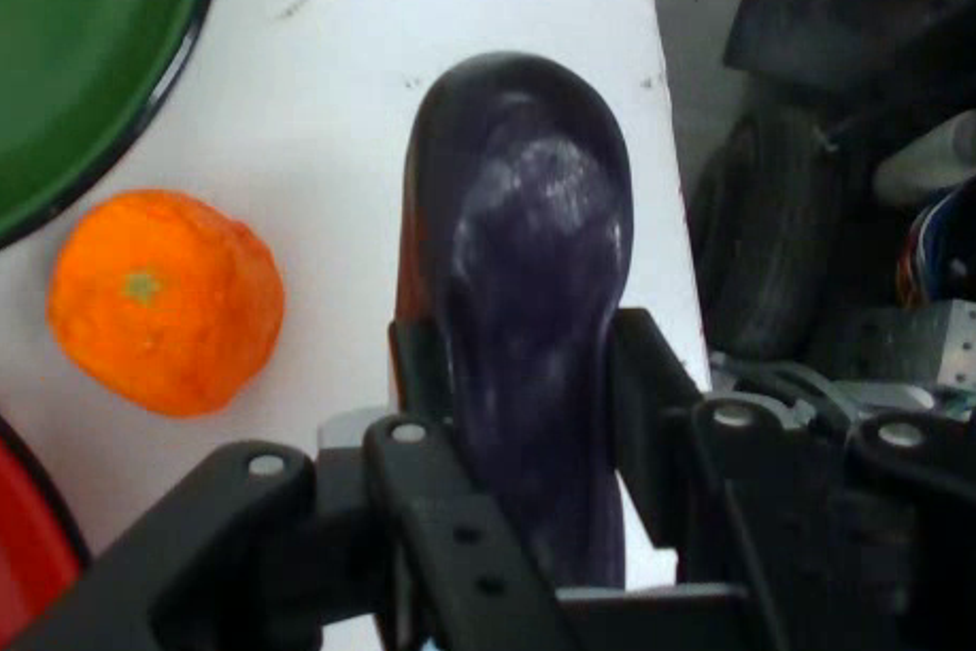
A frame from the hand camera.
the orange @ (166, 301) grasp width (cm): 6
true distance the purple eggplant @ (519, 220) to the green plate @ (64, 49) (cm): 22
